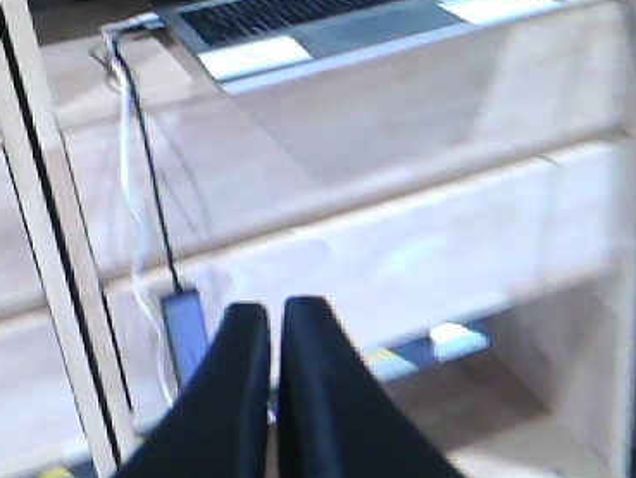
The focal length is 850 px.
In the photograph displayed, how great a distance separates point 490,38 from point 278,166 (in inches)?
8.99

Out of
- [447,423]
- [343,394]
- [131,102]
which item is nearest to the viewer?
[343,394]

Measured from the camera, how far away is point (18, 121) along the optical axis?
64.4cm

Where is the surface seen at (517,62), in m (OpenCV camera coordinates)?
(0.188, -0.165, 0.802)

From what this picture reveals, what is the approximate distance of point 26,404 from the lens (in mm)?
766

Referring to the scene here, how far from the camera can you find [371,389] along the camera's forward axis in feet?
0.31

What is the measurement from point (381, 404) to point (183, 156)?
0.64 meters

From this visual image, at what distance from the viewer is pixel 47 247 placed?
0.70m

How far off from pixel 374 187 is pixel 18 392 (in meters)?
0.37

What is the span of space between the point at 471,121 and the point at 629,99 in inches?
7.04

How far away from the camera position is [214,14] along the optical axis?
77.9cm

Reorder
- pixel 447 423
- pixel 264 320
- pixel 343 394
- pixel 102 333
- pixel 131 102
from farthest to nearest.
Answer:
pixel 447 423, pixel 102 333, pixel 131 102, pixel 264 320, pixel 343 394

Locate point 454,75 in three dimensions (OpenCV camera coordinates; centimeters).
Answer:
(12.5, -15.1, 78.2)

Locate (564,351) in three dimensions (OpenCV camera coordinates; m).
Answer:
(0.329, 0.148, 1.194)

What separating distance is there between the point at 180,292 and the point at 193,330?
3.6 centimetres

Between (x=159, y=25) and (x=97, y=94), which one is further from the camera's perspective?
(x=159, y=25)

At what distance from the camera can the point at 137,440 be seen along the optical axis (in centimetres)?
83.4

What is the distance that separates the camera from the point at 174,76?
27.26 inches

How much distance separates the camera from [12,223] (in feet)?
2.23

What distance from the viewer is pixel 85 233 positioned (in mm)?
714

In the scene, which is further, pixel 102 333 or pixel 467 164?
pixel 467 164

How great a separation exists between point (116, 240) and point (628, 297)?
0.60m

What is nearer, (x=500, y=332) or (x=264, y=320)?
(x=264, y=320)
